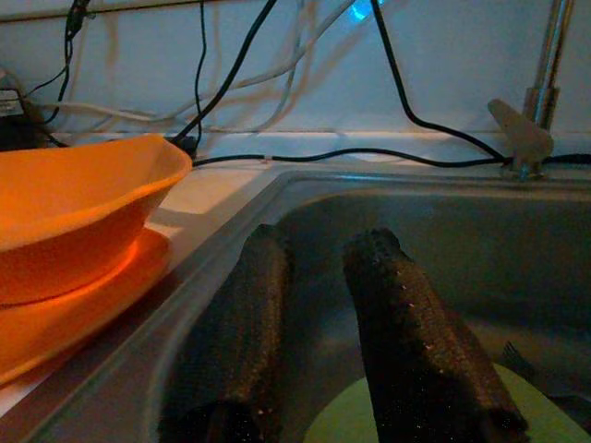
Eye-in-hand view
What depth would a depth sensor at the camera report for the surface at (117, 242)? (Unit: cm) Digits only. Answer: 20.8
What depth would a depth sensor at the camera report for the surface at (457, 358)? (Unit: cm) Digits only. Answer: 5.8
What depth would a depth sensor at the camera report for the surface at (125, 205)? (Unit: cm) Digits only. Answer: 16.8
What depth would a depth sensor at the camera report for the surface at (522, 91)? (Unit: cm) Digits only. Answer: 40.6
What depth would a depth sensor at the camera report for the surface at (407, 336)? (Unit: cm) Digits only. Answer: 6.4
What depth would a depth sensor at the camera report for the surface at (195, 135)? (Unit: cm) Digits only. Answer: 51.8
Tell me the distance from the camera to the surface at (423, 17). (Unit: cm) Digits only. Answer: 40.5
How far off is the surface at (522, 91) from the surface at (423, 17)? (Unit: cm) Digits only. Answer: 13.6
